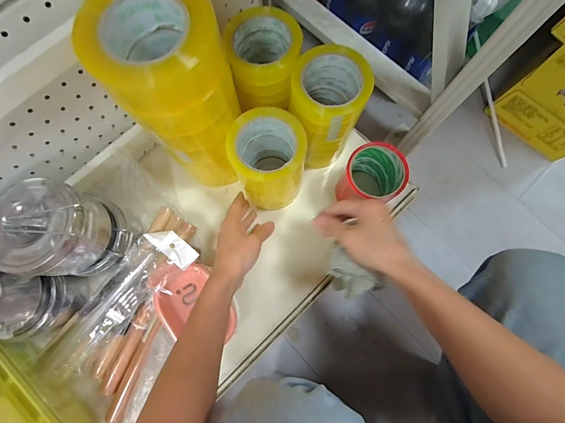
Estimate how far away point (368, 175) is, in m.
0.421
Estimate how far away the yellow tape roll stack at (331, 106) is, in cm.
45.0
